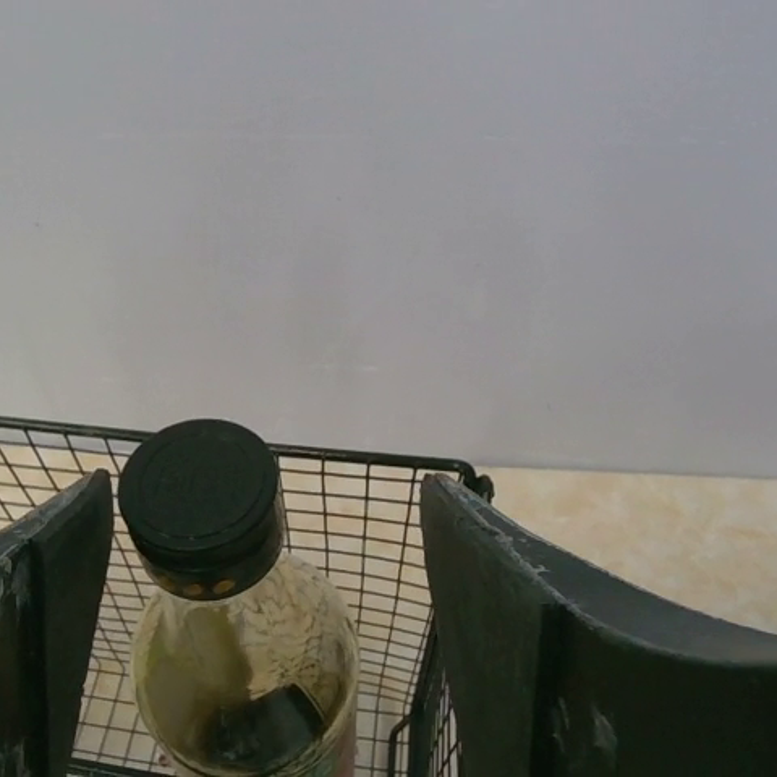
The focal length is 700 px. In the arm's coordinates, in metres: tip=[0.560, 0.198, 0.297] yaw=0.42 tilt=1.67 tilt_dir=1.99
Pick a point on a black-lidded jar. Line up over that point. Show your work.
Black-lidded jar: at (243, 646)
Where the gripper would land: (267, 489)
Offset right in the picture ≈ -0.008 m
Offset up in the picture ≈ -0.017 m
Picture right, in the arm's axes = (cos(yaw), sin(yaw)) = (cos(0.42), sin(0.42)) = (0.913, 0.408)
Picture up, in the arm's axes = (-sin(yaw), cos(yaw)) = (-0.408, 0.913)
Move = offset right · picture right + offset up · picture up = -0.008 · (0.913, 0.408) + (-0.017) · (-0.408, 0.913) = (0.000, -0.019) m
Goal = tip + move = (0.560, 0.198) + (0.000, -0.019) = (0.560, 0.179) m
Distance to move = √(0.000² + (-0.019)²) = 0.019 m
Lined up before the move (within 0.02 m)? 0.019 < 0.02, so yes
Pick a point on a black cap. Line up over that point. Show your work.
Black cap: at (201, 509)
Where the gripper would land: (267, 489)
Offset right in the picture ≈ -0.011 m
Offset up in the picture ≈ -0.015 m
Picture right, in the arm's axes = (cos(yaw), sin(yaw)) = (cos(0.42), sin(0.42)) = (0.913, 0.408)
Picture up, in the arm's axes = (-sin(yaw), cos(yaw)) = (-0.408, 0.913)
Move = offset right · picture right + offset up · picture up = -0.011 · (0.913, 0.408) + (-0.015) · (-0.408, 0.913) = (-0.004, -0.018) m
Goal = tip + move = (0.560, 0.198) + (-0.004, -0.018) = (0.556, 0.180) m
Distance to move = √((-0.004)² + (-0.018)²) = 0.018 m
Lined up before the move (within 0.02 m)? 0.018 < 0.02, so yes
